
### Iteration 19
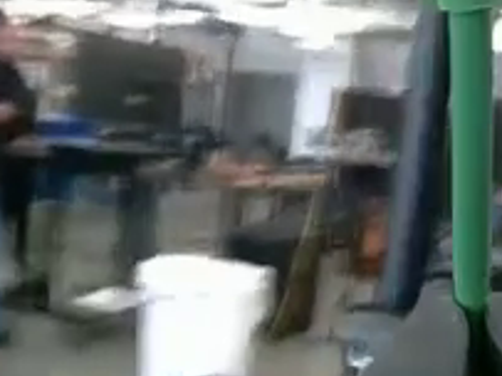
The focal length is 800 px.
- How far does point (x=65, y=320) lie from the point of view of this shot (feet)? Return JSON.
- {"answer_ft": 13.7}
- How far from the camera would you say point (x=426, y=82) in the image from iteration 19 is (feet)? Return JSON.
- {"answer_ft": 2.4}
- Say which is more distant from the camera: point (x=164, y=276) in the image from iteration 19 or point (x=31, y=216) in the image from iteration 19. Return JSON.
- {"answer": "point (x=31, y=216) in the image from iteration 19"}

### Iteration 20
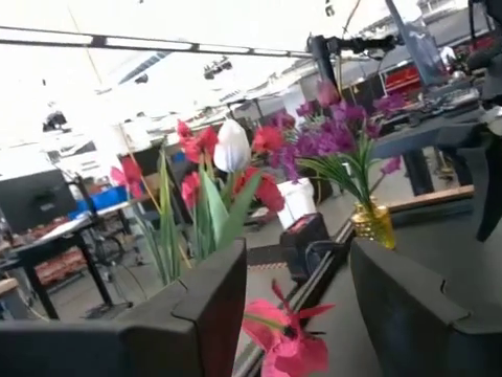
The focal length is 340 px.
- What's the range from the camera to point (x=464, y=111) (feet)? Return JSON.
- {"answer_ft": 3.1}
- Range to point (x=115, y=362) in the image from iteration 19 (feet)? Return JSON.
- {"answer_ft": 12.2}
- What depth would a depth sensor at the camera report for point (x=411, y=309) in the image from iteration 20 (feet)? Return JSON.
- {"answer_ft": 0.2}
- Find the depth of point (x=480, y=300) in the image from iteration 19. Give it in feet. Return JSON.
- {"answer_ft": 0.3}
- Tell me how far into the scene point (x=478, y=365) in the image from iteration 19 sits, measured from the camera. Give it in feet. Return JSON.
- {"answer_ft": 0.3}
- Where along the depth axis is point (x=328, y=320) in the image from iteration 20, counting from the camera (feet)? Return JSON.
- {"answer_ft": 1.6}
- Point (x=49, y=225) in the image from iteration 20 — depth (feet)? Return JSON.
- {"answer_ft": 9.6}
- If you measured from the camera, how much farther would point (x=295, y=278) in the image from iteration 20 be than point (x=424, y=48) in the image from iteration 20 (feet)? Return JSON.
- {"answer_ft": 4.9}
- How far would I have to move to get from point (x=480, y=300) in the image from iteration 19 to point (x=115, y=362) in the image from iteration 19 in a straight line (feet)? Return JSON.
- {"answer_ft": 12.3}
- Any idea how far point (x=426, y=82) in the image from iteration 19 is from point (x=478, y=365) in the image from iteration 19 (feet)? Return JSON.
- {"answer_ft": 2.2}
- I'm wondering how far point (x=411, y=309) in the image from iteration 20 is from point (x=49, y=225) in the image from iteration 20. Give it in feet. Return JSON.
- {"answer_ft": 11.0}
